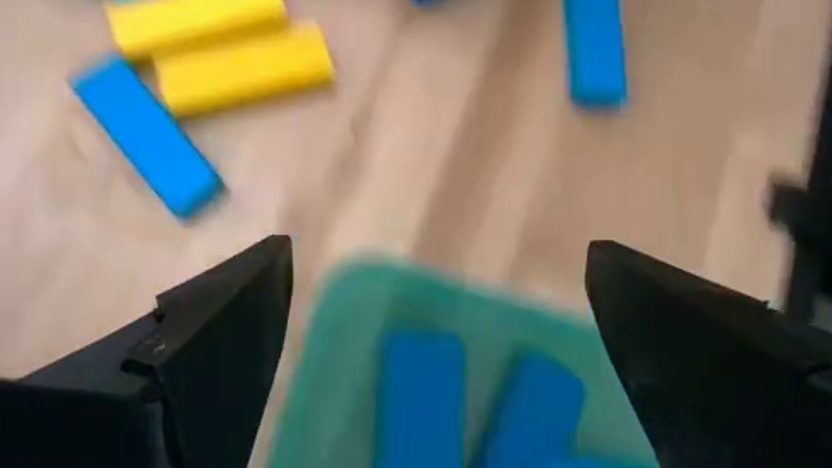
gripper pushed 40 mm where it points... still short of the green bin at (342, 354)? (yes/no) yes
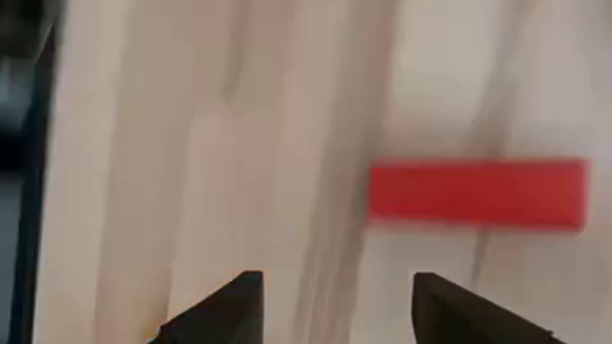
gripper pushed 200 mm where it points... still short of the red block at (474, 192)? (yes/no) no
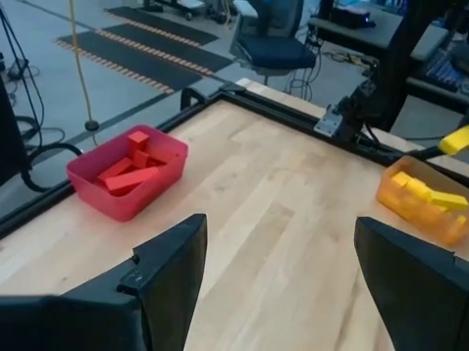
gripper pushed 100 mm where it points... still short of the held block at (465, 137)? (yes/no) yes
